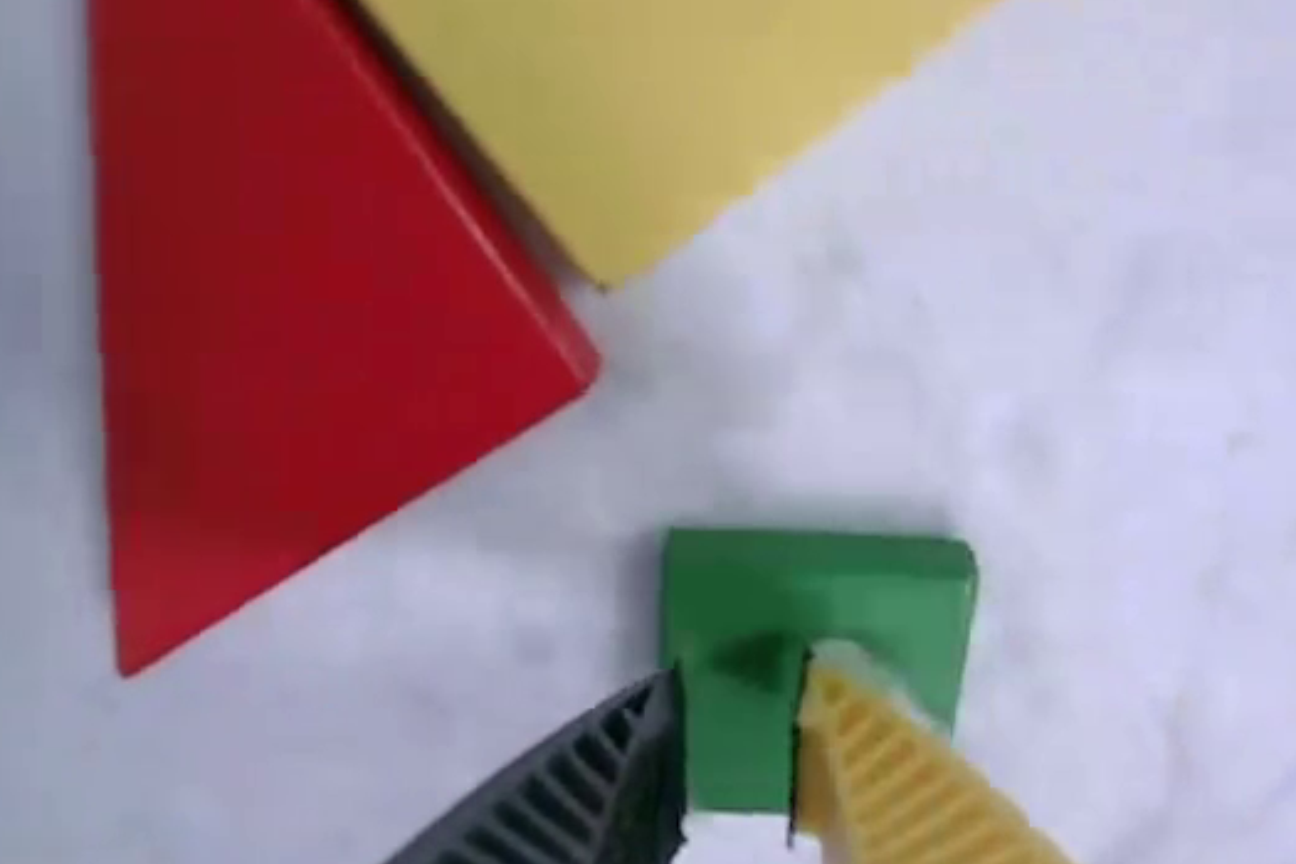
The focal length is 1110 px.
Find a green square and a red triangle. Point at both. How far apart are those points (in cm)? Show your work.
Green square: at (749, 598), depth ≈ 12.5 cm
Red triangle: at (327, 324), depth ≈ 11.0 cm
Difference in the image plane ≈ 5.0 cm
Depth difference = 12.5 - 11.0 = 1.5 cm
Total distance = sqrt(difference in the image plane^2 + depth difference^2) = sqrt(5.0^2 + 1.5^2) = 5.2 cm
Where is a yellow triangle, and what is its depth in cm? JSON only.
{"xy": [635, 65], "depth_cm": 9.9}
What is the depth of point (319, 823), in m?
0.153
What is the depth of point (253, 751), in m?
0.147
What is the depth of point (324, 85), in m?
0.100
